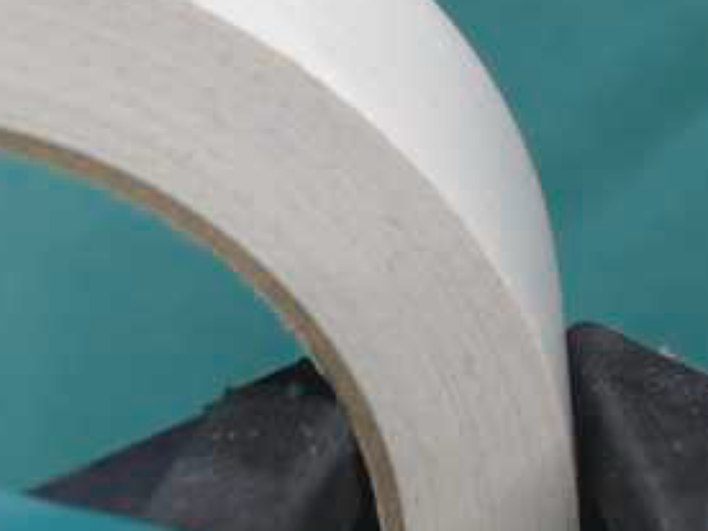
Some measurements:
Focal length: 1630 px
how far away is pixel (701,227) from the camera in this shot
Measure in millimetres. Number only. 363
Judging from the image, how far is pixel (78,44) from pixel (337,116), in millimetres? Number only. 18
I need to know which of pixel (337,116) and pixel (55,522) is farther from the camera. pixel (337,116)
